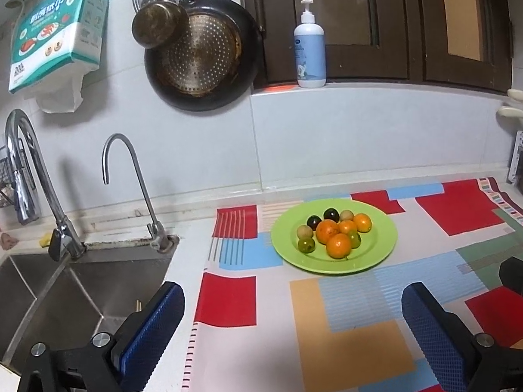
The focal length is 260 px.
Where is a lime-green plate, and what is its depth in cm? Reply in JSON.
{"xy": [376, 261], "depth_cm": 37.7}
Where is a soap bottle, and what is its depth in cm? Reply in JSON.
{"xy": [310, 46], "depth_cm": 43.4}
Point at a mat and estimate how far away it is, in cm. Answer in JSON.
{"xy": [340, 339], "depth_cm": 28.8}
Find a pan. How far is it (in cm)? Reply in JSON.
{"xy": [202, 54], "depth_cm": 38.1}
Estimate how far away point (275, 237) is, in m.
0.454
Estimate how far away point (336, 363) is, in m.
0.260
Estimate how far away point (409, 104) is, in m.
0.500
